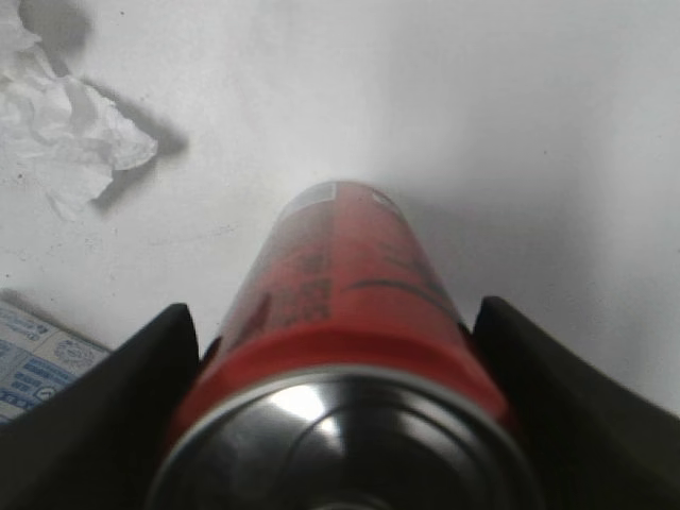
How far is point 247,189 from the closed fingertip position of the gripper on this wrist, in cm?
9.9

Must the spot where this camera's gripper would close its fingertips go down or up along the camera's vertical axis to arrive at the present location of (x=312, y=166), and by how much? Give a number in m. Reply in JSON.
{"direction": "up", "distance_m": 0.052}

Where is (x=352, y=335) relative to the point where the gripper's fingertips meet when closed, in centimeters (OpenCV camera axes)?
(0.3, -1.1, -4.5)

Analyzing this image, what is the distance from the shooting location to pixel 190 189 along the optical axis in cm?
20.3

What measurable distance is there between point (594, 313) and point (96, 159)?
19.8 centimetres

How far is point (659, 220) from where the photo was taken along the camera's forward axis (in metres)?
0.20

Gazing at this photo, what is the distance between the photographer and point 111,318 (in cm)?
21.6

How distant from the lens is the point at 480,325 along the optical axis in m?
0.11

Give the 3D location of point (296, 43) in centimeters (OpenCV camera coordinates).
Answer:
(-1.6, -7.0, 19.0)

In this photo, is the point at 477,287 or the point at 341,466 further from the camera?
the point at 477,287

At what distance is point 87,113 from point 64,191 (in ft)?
0.09

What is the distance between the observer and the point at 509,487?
0.07 metres

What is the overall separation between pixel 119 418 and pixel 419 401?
0.155 feet

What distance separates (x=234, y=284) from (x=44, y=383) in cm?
7.4

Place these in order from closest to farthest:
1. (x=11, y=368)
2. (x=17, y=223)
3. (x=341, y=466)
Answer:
(x=341, y=466), (x=11, y=368), (x=17, y=223)

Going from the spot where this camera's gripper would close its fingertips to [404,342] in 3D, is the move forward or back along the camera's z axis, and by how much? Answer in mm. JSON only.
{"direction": "back", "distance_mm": 45}

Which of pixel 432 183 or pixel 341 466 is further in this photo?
pixel 432 183

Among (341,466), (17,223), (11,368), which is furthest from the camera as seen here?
(17,223)

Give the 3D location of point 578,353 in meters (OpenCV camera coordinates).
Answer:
(0.098, 0.049, 0.217)

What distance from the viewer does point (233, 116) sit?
196 mm

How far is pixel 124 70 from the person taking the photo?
0.19m

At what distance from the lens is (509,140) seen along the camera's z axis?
19.7 centimetres

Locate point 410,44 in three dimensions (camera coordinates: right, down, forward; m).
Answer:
(0.025, -0.069, 0.189)

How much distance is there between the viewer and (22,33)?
0.17 meters

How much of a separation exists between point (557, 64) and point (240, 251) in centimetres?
13.8

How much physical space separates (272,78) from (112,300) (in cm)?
11.1

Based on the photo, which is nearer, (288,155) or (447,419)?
(447,419)
